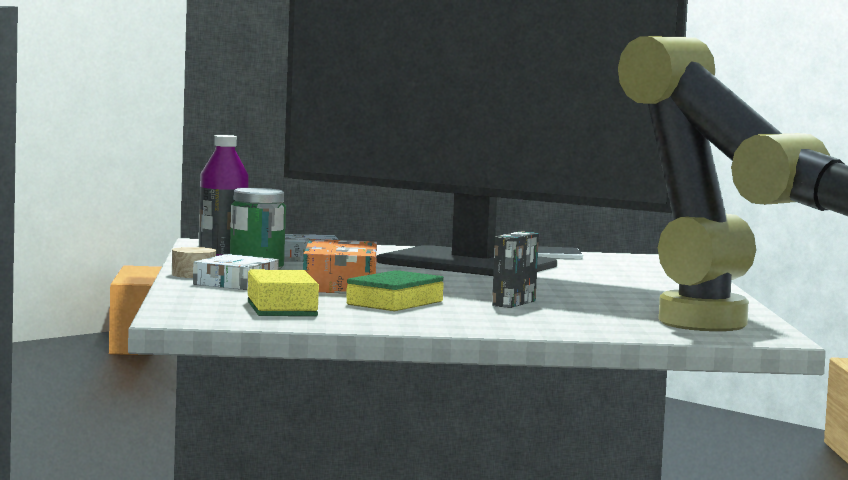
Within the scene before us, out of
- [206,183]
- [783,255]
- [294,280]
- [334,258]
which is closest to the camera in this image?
[294,280]

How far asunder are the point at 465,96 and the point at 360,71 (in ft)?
0.555

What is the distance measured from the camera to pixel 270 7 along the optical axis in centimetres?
325.7

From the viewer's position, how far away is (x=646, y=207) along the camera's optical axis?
2.758 meters

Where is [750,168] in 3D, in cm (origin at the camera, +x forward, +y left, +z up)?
(235.1, -37.2, 8.1)

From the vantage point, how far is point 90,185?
6309 mm

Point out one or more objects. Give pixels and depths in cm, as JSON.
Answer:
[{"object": "sponge", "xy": [282, 293], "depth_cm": 237.6}, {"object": "jar", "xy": [258, 223], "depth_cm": 271.8}]

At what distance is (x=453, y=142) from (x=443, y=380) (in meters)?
0.592

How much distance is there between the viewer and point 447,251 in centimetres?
294.4

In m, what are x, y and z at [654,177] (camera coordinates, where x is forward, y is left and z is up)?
(2.748, -0.307, 0.083)

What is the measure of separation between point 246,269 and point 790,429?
3.083 metres

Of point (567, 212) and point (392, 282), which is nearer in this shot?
point (392, 282)

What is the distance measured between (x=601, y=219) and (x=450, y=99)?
0.541 meters

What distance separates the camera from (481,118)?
2.856 m

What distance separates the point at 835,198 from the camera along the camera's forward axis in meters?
2.290

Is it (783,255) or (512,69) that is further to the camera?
(783,255)

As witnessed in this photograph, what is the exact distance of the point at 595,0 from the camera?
2.764 m

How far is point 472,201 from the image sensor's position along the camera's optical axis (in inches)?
113.58
